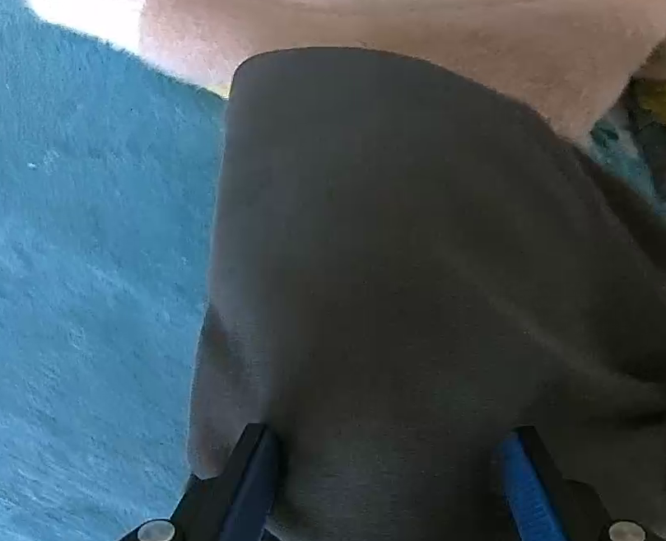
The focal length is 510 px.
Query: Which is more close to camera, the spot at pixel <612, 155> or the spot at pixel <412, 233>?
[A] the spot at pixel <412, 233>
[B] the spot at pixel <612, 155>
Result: [A]
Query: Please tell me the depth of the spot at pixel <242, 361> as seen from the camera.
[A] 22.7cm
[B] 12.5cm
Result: [B]
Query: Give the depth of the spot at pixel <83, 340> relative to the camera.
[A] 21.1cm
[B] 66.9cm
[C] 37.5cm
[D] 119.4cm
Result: [A]
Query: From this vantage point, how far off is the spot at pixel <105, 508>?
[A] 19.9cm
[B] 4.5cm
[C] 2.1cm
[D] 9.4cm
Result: [A]
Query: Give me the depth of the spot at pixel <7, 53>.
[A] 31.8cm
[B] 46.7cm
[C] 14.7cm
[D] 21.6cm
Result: [D]
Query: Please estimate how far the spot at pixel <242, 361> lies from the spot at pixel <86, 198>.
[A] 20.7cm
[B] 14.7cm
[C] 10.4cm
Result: [B]
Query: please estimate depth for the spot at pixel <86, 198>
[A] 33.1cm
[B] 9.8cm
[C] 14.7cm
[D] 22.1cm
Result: [D]
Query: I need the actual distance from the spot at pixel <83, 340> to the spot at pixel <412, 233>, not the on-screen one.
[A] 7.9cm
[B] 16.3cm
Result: [B]
